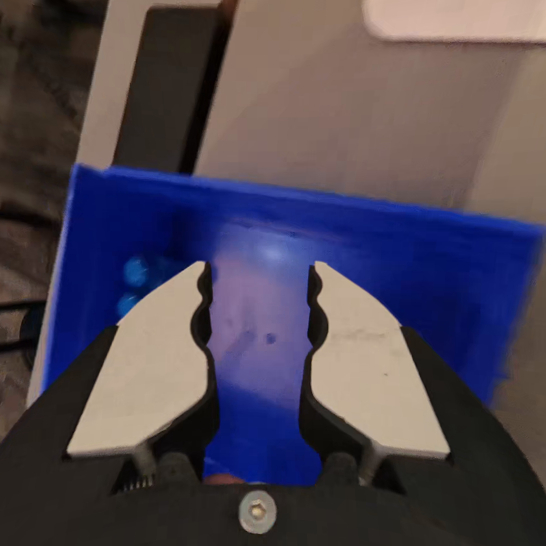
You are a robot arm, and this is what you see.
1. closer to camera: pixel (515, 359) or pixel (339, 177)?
pixel (515, 359)
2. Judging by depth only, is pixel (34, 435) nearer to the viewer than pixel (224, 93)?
Yes.
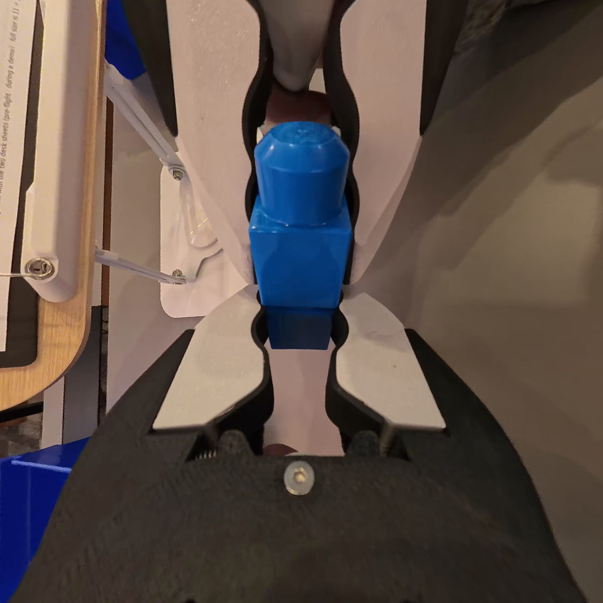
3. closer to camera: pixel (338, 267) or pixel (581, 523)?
pixel (338, 267)
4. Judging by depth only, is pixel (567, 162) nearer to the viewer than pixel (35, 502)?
Yes.
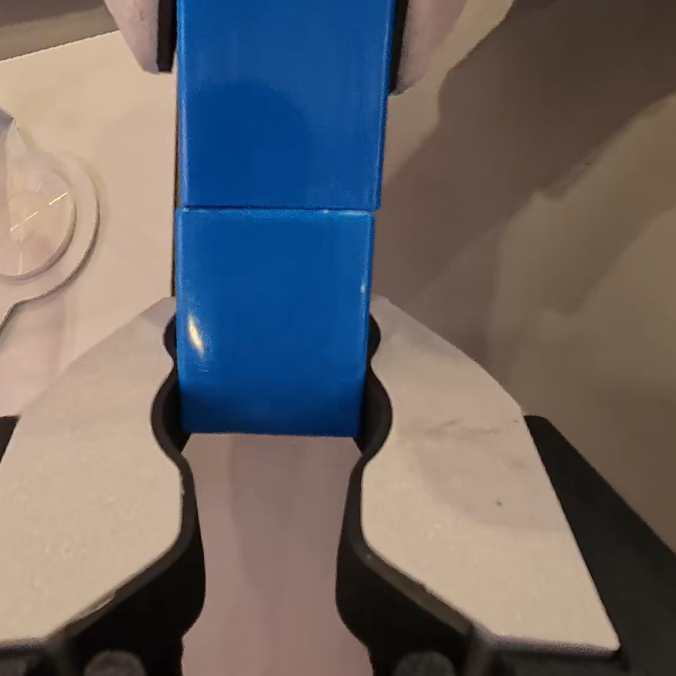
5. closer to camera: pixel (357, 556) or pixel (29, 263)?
pixel (357, 556)
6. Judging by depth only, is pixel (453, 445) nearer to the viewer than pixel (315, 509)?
Yes.
